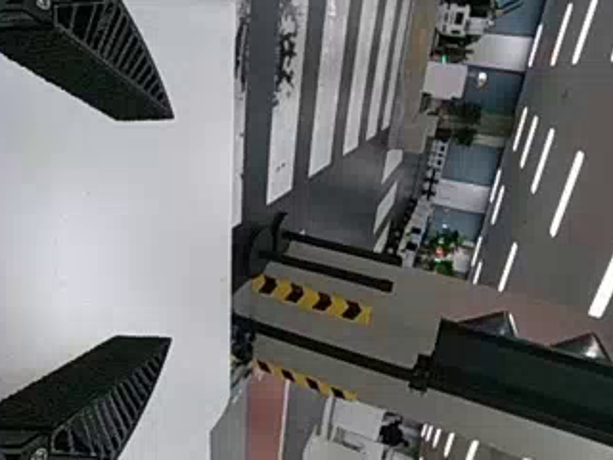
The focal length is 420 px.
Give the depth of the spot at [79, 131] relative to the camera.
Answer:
38.4 centimetres.
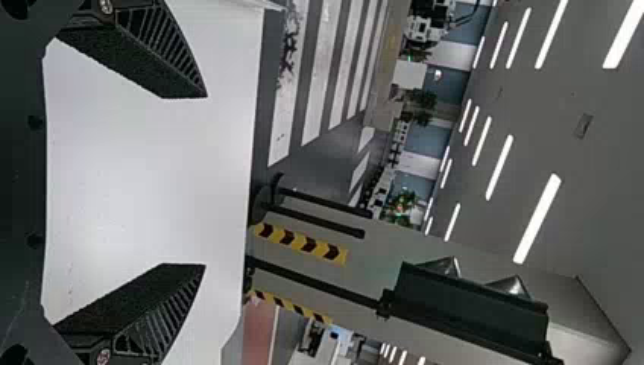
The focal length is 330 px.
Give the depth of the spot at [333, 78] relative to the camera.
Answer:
372.5 centimetres.
